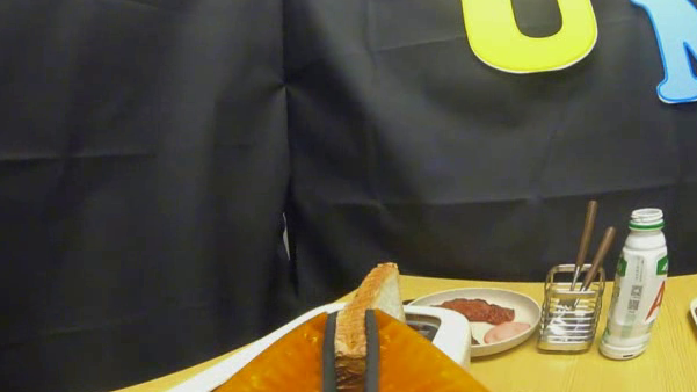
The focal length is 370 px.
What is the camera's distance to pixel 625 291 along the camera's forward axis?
0.308m

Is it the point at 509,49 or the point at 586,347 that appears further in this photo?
the point at 509,49

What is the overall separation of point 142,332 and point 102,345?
0.088 m

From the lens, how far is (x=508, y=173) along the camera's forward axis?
68.0cm

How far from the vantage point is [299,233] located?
3.036 ft

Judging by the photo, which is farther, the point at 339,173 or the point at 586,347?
the point at 339,173

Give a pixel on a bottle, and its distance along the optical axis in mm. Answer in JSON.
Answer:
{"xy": [634, 284], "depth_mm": 297}

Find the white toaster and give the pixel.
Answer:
(447, 328)

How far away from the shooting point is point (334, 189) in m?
0.862

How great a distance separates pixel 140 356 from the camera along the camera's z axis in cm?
55.2

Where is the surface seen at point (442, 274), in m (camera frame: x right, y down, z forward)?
(0.198, 0.195, 0.766)

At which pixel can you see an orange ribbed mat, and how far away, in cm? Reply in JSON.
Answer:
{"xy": [287, 382], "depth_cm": 9.4}

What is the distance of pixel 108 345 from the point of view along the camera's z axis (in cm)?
50.8

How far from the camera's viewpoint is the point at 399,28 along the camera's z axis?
29.53 inches

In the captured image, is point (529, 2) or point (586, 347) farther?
point (529, 2)

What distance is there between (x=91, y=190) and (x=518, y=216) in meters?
0.774

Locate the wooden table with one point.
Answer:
(644,382)

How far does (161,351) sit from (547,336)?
0.646 m

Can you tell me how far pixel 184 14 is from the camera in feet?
2.045

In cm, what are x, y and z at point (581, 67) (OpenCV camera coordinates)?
(45.9, -27.3, 58.4)

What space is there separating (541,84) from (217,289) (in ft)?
2.615
